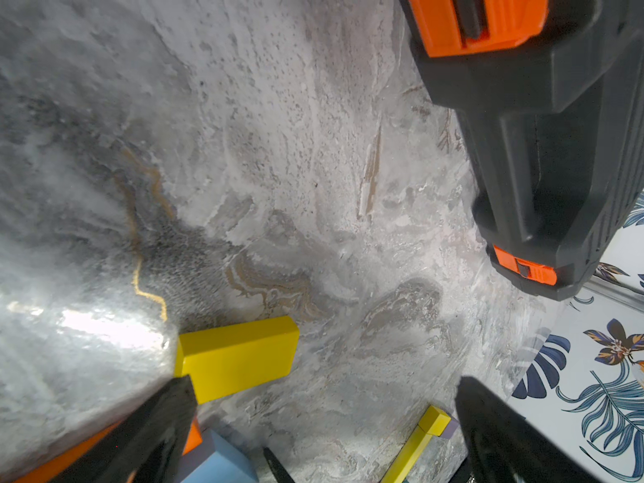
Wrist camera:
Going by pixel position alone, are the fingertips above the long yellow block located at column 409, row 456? yes
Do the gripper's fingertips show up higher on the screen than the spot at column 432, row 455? yes
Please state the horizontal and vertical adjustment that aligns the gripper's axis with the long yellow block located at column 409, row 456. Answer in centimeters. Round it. right by 11 / down by 31
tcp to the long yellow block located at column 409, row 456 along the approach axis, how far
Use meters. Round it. 0.14
